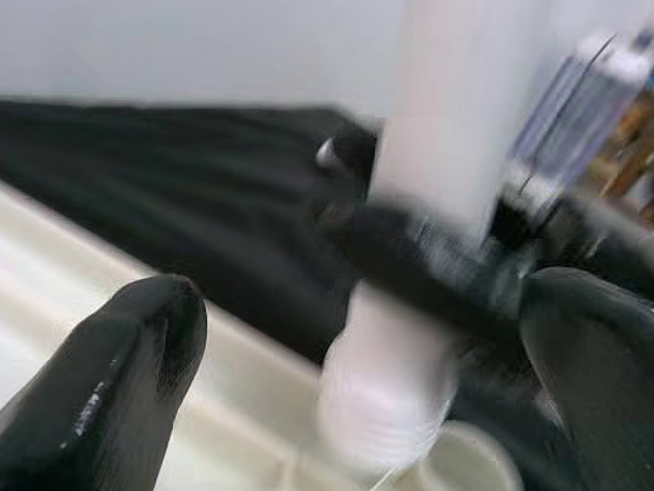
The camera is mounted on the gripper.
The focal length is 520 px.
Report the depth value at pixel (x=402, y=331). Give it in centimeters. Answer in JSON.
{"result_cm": 14.0}
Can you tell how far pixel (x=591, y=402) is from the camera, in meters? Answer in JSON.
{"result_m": 0.078}
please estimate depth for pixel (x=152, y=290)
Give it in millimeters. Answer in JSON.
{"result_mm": 85}
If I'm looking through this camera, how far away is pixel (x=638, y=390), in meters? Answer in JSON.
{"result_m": 0.068}
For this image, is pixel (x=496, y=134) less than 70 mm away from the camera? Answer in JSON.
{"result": false}
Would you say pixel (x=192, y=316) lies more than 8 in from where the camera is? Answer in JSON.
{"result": false}
